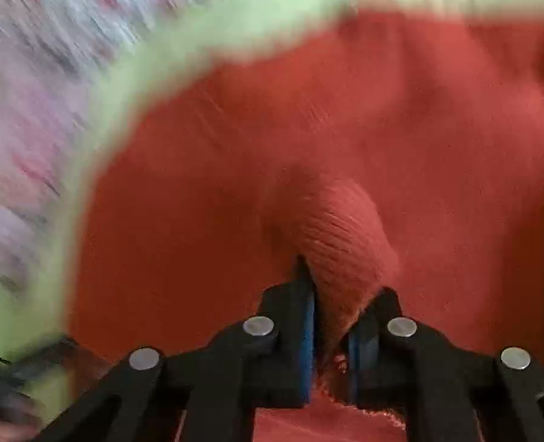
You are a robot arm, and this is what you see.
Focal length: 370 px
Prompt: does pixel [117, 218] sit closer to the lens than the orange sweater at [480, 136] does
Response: no

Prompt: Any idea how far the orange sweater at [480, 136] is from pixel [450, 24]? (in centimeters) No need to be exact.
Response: That's roughly 8 cm.

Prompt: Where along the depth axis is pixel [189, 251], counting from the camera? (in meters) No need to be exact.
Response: The camera is 0.26 m from pixel [189, 251].

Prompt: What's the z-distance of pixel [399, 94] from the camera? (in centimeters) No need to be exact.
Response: Estimated at 19 cm.

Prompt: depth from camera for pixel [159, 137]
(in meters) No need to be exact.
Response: Estimated at 0.33 m.

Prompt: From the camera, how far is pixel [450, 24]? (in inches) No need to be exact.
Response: About 7 in.

